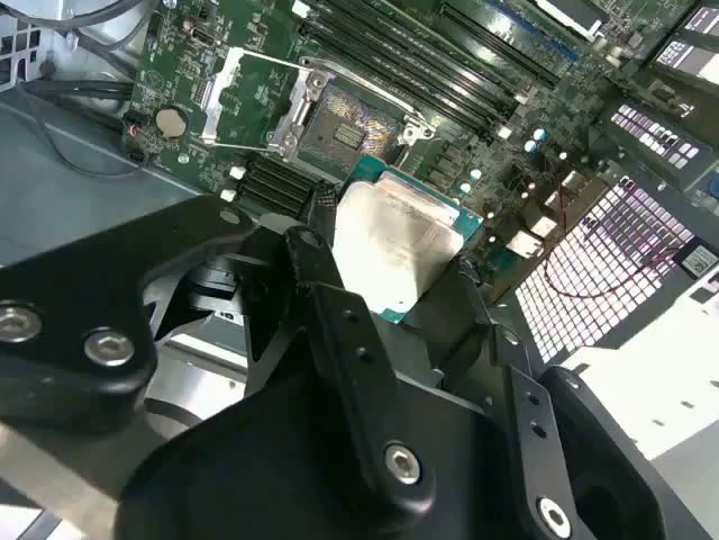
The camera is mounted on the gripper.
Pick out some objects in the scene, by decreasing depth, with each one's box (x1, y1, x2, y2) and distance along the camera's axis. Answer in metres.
- black cable: [42, 94, 125, 135], 0.326 m
- black cable: [24, 80, 134, 101], 0.308 m
- green motherboard: [124, 0, 693, 223], 0.297 m
- black cable: [78, 35, 137, 80], 0.295 m
- black memory slot: [322, 18, 503, 122], 0.292 m
- black memory slot: [306, 21, 490, 132], 0.278 m
- black memory slot: [317, 0, 517, 117], 0.271 m
- black memory slot: [440, 3, 559, 89], 0.268 m
- black cable: [3, 0, 145, 30], 0.222 m

